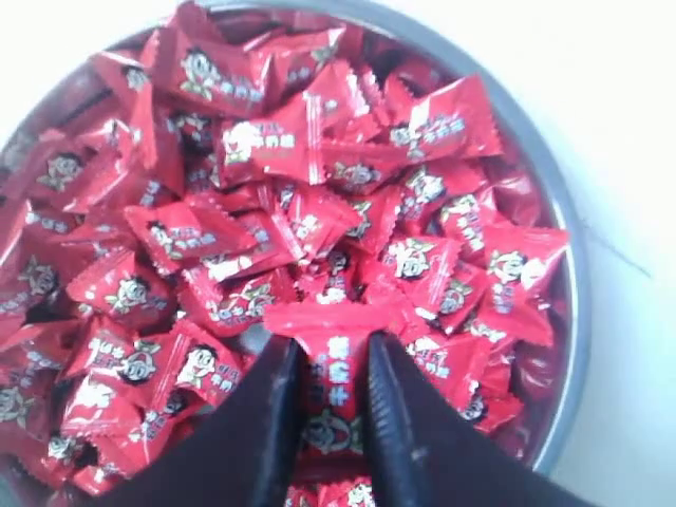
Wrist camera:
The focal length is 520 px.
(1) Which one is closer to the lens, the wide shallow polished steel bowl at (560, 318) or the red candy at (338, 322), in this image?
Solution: red candy
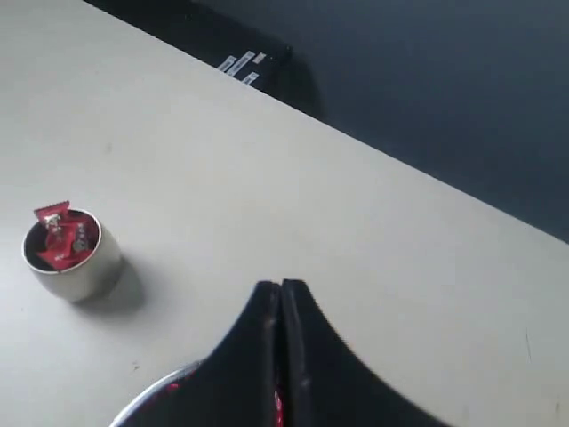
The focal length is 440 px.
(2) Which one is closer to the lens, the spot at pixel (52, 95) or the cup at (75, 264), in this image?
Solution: cup at (75, 264)
